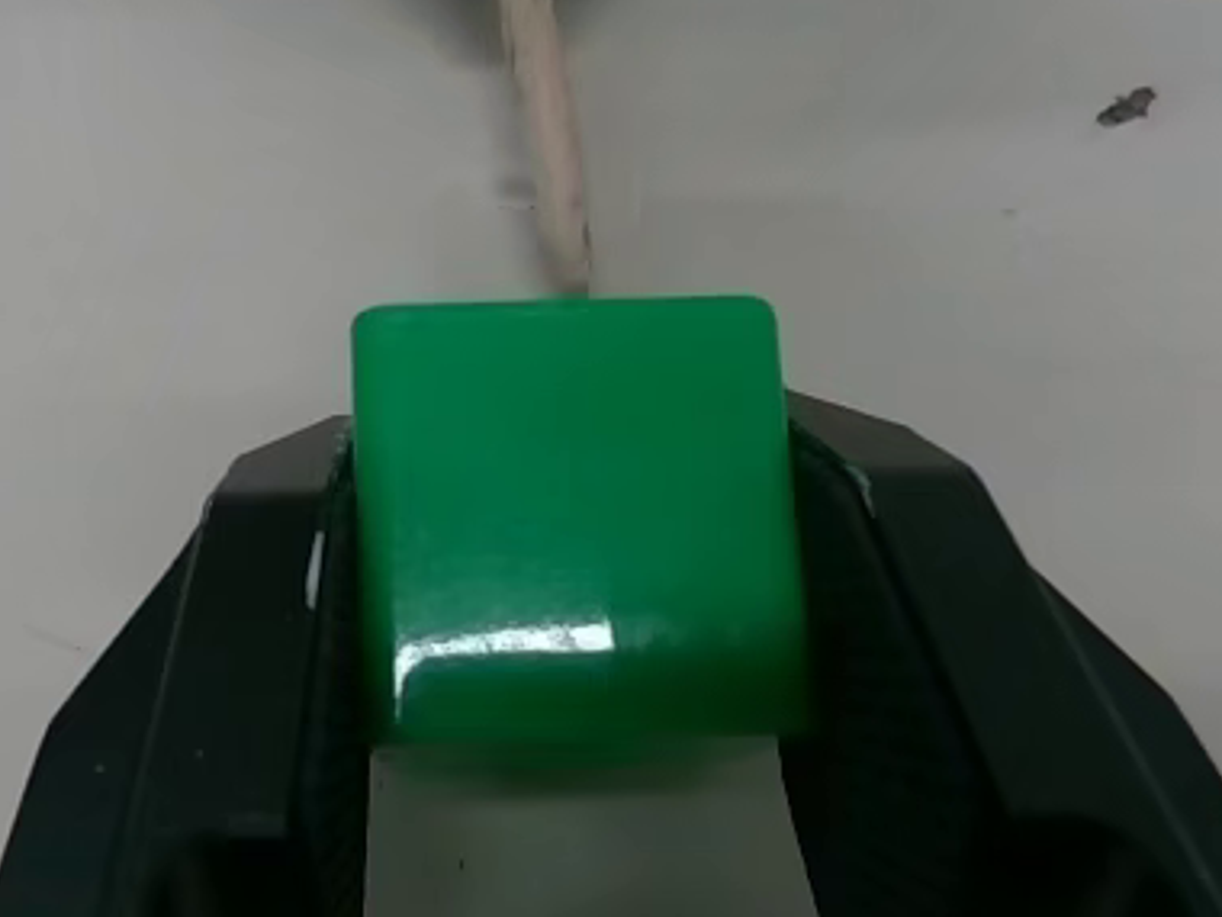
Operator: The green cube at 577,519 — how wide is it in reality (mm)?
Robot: 27 mm.
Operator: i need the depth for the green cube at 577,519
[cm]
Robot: 7.8 cm.
